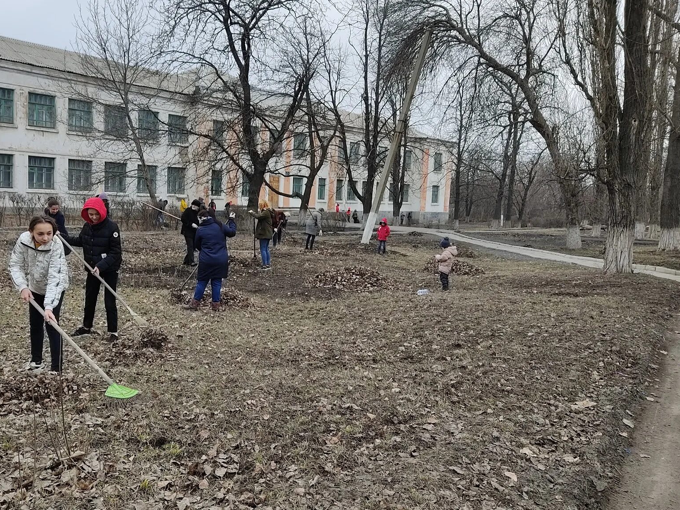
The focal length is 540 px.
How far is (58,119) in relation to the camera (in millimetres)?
33049

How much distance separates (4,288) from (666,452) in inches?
408

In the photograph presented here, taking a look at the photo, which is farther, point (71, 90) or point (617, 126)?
point (71, 90)

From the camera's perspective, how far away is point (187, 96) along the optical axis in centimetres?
2208

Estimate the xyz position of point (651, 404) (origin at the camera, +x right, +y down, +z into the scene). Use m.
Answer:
(3.02, 1.46, 5.50)

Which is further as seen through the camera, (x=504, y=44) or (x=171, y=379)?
(x=504, y=44)

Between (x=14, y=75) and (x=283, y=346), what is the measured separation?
32.7 metres

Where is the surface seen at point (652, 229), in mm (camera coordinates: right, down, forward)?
(17126, -1377, 31128)

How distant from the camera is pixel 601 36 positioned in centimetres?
1221

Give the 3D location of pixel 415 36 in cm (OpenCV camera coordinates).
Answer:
(271, -795, 1999)

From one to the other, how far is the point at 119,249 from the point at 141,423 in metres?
3.01

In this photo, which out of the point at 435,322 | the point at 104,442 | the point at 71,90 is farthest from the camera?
the point at 71,90

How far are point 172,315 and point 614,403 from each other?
6135 millimetres

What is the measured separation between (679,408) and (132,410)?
5135mm

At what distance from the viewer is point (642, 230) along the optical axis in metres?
29.6

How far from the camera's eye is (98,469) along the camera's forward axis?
3675mm

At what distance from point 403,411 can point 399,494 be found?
137 cm

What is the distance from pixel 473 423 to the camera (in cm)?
476

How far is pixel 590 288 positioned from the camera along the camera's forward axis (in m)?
11.3

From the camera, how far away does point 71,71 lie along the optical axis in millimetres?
32776

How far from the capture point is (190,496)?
3473 mm

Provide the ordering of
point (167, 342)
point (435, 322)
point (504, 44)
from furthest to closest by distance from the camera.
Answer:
1. point (504, 44)
2. point (435, 322)
3. point (167, 342)

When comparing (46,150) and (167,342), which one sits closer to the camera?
(167,342)
